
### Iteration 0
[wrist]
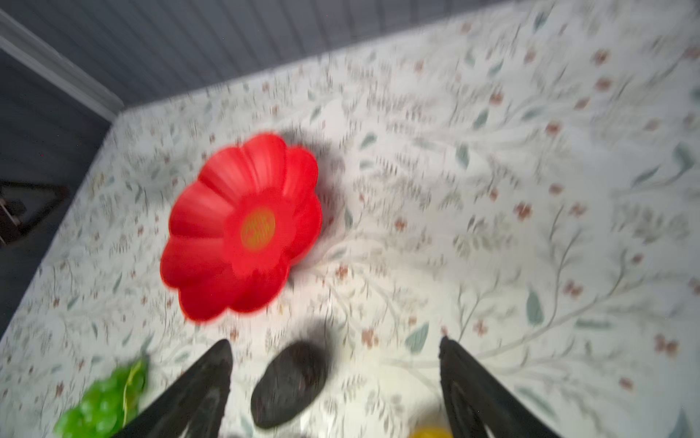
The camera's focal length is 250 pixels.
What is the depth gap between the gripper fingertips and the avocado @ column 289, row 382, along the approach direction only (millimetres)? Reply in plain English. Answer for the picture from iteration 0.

Along the tool axis, the avocado @ column 289, row 382 sits beyond the tool tip by 75mm.

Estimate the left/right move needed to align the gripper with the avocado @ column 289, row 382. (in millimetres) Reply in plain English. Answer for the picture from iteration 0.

For the fingers to line up with the avocado @ column 289, row 382, the hand should shift 43mm left.


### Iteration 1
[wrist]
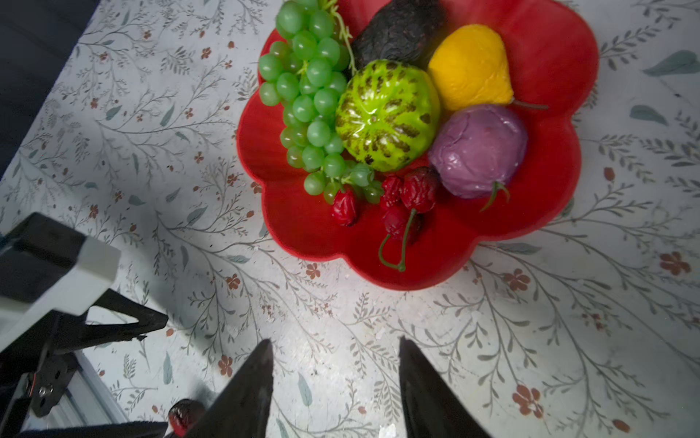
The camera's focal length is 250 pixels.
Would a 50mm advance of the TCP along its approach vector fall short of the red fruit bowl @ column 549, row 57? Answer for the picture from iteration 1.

Yes.

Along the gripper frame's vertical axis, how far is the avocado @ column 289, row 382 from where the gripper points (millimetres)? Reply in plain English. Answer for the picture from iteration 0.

In the end effector frame, the vertical misalignment between the approach axis and the avocado @ column 289, row 382 is 145mm down.

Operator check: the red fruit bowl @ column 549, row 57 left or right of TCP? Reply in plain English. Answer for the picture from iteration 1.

The red fruit bowl @ column 549, row 57 lies to the gripper's right.

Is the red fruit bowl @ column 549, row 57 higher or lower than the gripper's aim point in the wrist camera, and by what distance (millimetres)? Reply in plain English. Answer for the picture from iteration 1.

Aligning the fingers with the red fruit bowl @ column 549, row 57, as seen in the wrist camera, takes a vertical move of 102mm up.

